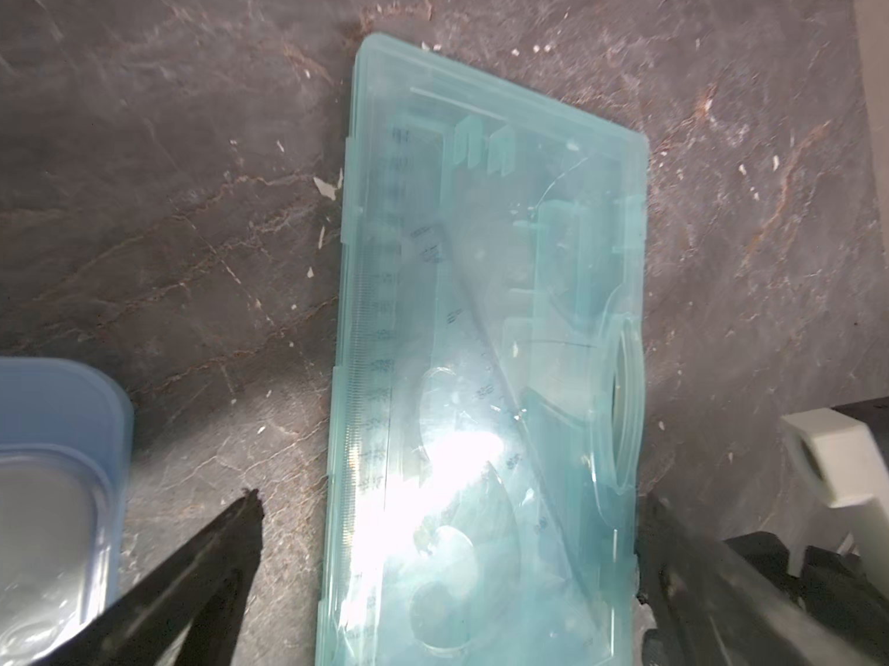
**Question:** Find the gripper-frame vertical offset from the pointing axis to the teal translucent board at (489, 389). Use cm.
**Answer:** 2.5 cm down

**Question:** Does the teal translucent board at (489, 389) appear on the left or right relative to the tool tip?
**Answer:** Right

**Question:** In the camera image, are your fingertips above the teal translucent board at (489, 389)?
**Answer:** No

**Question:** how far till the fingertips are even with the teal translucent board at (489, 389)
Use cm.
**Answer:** 7.8 cm

